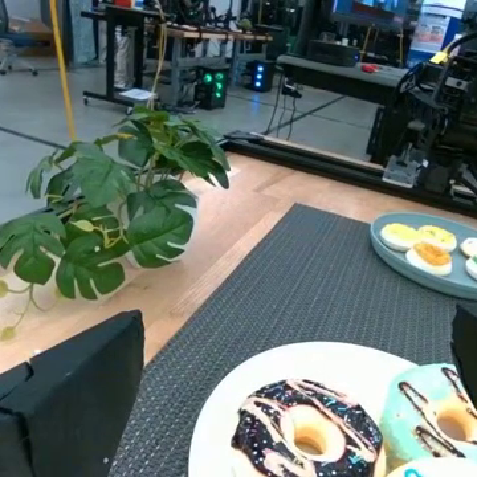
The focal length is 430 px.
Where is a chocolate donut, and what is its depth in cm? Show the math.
Location: (306, 435)
Opposite edges: (236, 428), (378, 428)
Span in the image = 378 - 236 = 142 px
Physical span ≈ 7.7 cm
Depth = focal length * physical span / span in the image = 430 * 7.7 / 142 = 23.3 cm
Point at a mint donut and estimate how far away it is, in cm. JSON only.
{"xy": [432, 424], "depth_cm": 23.9}
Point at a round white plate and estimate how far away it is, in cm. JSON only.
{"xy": [353, 369], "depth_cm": 29.1}
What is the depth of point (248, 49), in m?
5.34
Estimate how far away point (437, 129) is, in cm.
65.6
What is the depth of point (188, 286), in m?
0.39
